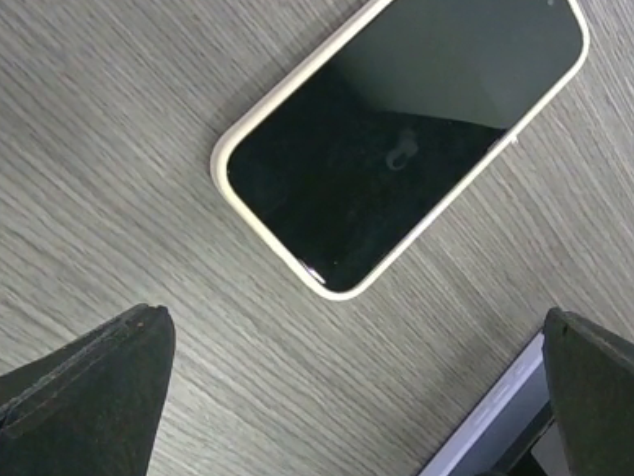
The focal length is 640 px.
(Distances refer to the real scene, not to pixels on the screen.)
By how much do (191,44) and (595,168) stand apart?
18.6 centimetres

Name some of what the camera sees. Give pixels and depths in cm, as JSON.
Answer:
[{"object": "case", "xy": [403, 93], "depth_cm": 22.1}]

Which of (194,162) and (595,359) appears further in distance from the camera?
(194,162)

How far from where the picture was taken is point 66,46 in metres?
0.19

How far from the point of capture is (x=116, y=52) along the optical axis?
19.5 centimetres

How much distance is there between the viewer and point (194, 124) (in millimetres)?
209

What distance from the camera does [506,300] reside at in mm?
281

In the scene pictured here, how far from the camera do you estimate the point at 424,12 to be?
0.22 m

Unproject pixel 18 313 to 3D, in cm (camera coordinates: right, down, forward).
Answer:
(-9.1, 2.3, 20.3)

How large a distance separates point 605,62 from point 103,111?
20.7 cm

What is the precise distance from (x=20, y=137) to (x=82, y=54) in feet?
0.10

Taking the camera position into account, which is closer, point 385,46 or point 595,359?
point 595,359

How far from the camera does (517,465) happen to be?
0.950ft

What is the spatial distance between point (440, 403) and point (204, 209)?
13.9 centimetres

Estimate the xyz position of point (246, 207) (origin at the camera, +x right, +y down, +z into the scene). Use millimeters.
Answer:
(-22, -10, 211)

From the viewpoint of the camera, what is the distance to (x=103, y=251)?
0.684 feet

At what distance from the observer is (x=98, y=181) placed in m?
0.20

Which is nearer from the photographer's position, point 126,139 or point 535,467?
point 126,139
